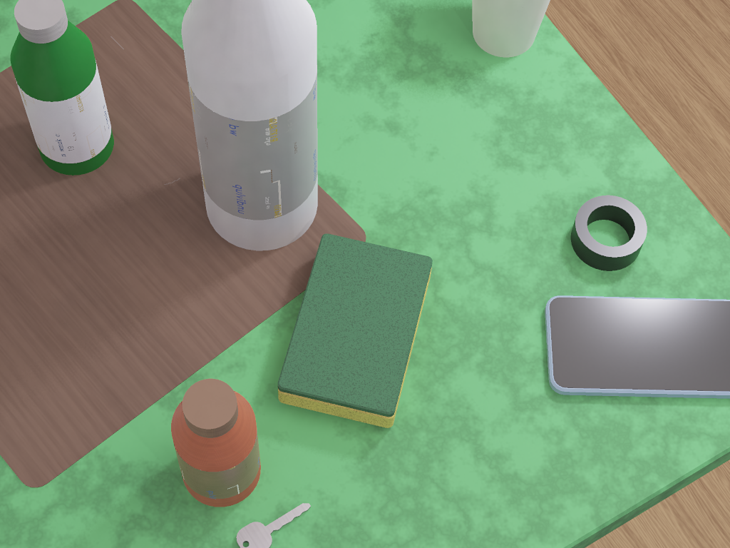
[request] How far apart are the sponge at [355, 330] and the key at [264, 533] in real space, point to point, in mm?
[reply] 138 mm.
[request] Tell me the distance from the camera to the key at [264, 533]. (Unit: mm)
[reply] 820 mm.
[request] Could you estimate how far the spot at pixel [89, 72] is from the camera, in mm?
[reply] 864 mm.
[request] Along the viewing direction, how far away is the bottle at [60, 88], in mm?
[reply] 855 mm.
